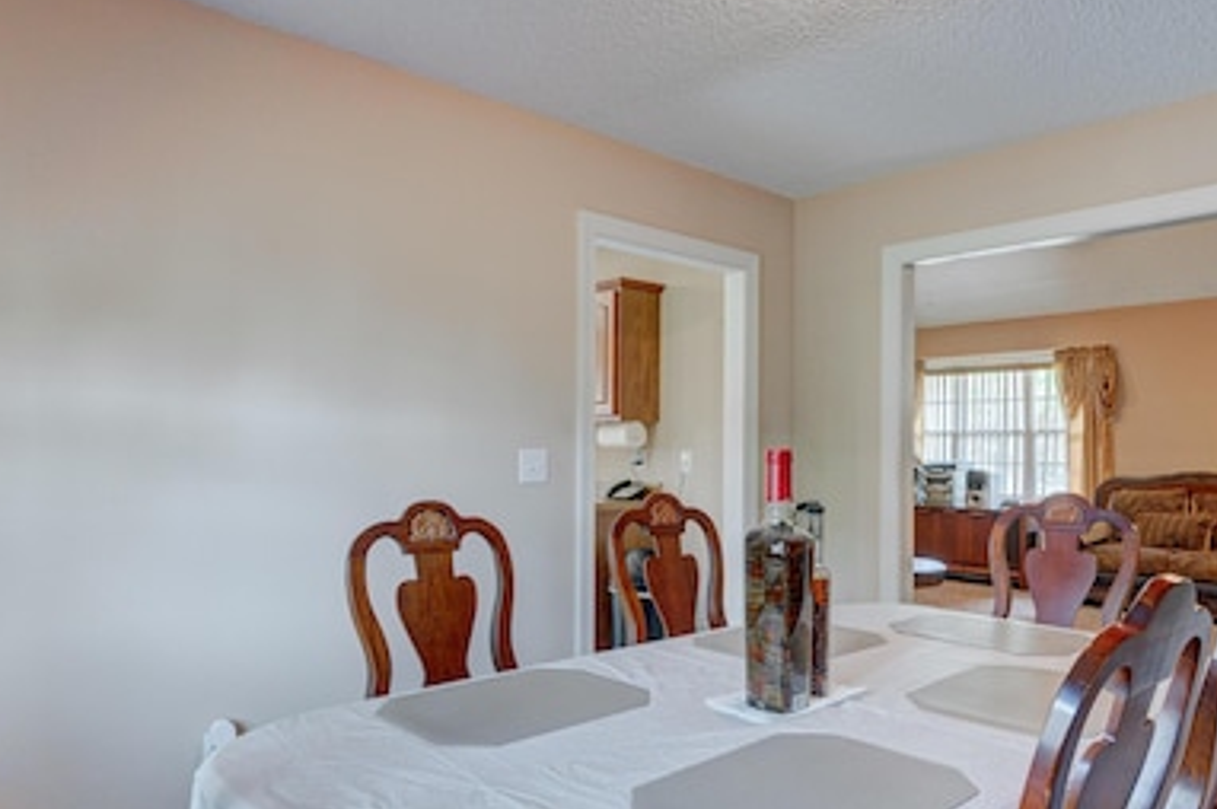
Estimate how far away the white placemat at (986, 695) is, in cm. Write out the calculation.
Endpoints: (913, 690), (1051, 707)
Physical span ~ 26.6 cm
Span in pixels = sqrt((1051 - 913)**2 + (707 - 690)**2) = 139 px
Focal length ~ 860 px
Depth = focal length * physical span / span in pixels = 860 * 26.6 / 139 = 164.6 cm
